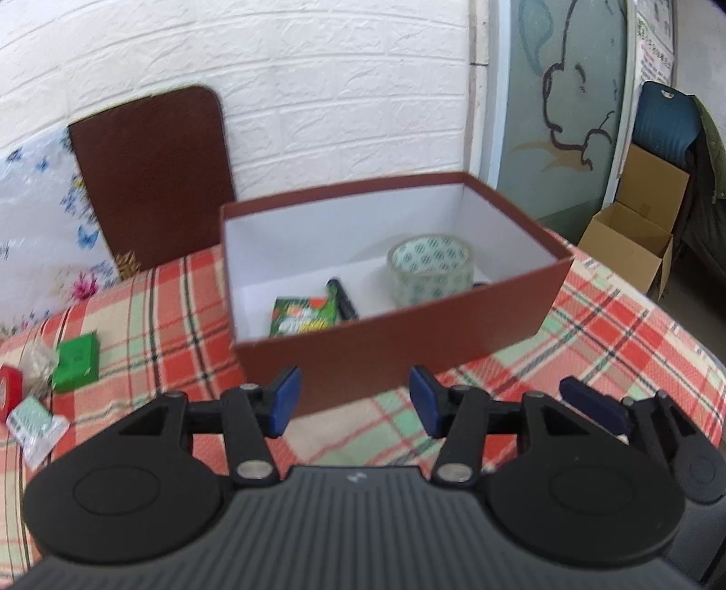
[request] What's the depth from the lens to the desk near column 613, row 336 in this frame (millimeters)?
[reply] It's 291 mm away.
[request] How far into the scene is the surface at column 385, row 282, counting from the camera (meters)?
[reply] The depth is 0.380 m.
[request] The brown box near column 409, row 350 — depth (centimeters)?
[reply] Estimated at 23.5 cm.
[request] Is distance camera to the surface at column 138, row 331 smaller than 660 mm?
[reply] yes
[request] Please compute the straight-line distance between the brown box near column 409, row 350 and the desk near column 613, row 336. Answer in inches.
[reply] I get 10.0 in.
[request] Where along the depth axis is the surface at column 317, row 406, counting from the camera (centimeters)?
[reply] Approximately 25.0 cm.
